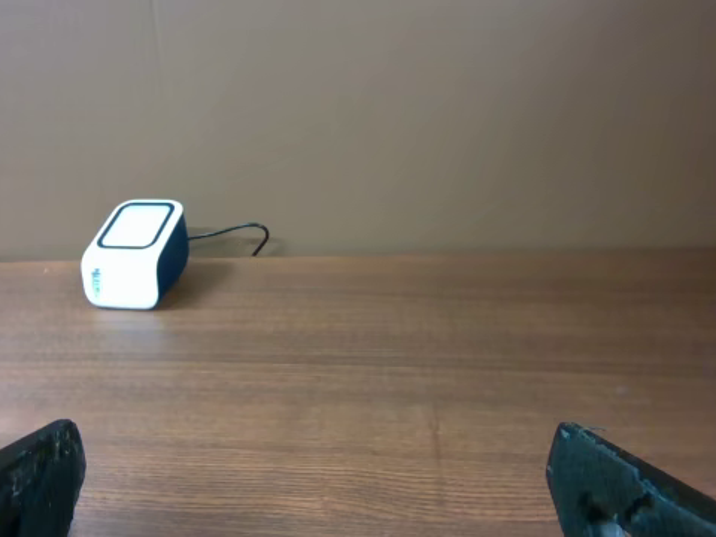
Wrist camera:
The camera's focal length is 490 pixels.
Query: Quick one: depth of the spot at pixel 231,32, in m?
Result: Approximately 0.528 m.
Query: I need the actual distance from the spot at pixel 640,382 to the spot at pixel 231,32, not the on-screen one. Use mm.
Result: Approximately 525 mm.
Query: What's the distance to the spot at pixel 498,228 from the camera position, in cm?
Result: Approximately 64.0 cm.
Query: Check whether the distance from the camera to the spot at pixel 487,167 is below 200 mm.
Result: No.
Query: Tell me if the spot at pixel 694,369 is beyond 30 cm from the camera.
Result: Yes.
